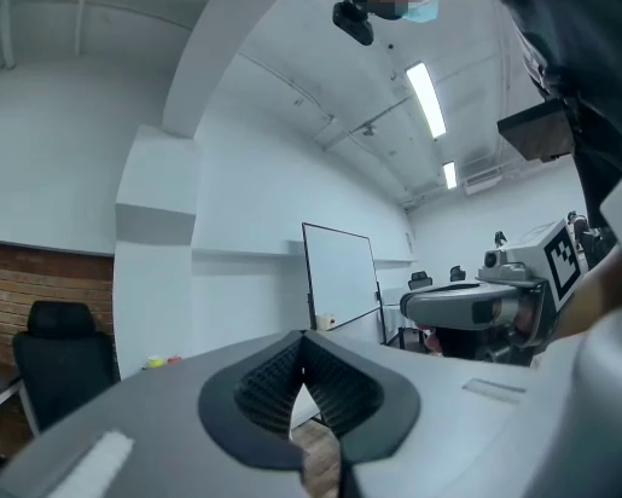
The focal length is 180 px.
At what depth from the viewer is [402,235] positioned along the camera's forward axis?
4293mm

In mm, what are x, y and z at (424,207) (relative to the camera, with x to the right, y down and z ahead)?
(3446, -1229, 4983)

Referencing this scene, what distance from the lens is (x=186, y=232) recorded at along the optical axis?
0.871m

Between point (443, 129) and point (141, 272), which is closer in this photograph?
point (141, 272)

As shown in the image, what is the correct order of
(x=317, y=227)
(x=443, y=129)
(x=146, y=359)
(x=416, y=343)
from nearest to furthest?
(x=146, y=359)
(x=317, y=227)
(x=443, y=129)
(x=416, y=343)

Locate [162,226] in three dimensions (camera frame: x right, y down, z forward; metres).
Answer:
(-0.759, -0.109, 0.766)

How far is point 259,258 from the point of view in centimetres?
145.2

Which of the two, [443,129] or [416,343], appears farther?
[416,343]

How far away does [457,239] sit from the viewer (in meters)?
4.244

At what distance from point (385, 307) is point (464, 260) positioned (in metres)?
3.491

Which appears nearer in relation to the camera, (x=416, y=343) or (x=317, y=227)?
(x=317, y=227)

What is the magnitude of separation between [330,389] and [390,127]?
129.92 inches

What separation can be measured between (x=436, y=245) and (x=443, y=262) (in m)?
0.513

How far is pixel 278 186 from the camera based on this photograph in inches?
63.92

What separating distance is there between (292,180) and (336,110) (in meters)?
1.277

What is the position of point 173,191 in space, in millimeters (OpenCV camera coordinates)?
(-711, -294, 774)

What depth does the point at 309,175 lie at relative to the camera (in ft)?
6.727

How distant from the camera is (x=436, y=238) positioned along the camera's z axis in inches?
182.96

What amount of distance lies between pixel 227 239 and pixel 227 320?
56.3 cm

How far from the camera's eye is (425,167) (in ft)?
11.419

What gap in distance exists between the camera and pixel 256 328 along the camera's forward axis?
1288 millimetres

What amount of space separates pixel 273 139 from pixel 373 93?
4.752 feet

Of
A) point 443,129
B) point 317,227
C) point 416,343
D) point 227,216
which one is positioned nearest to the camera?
point 227,216
